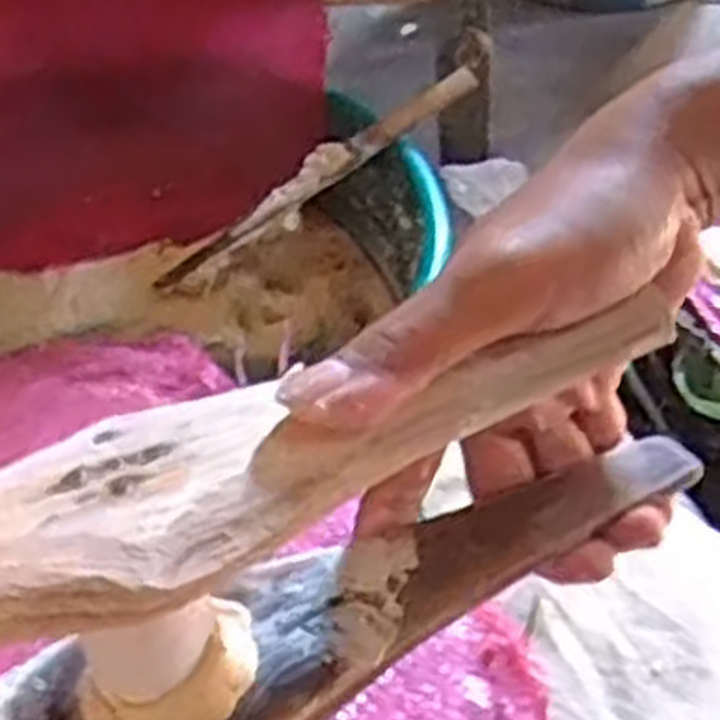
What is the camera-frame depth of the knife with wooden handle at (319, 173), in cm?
86.5
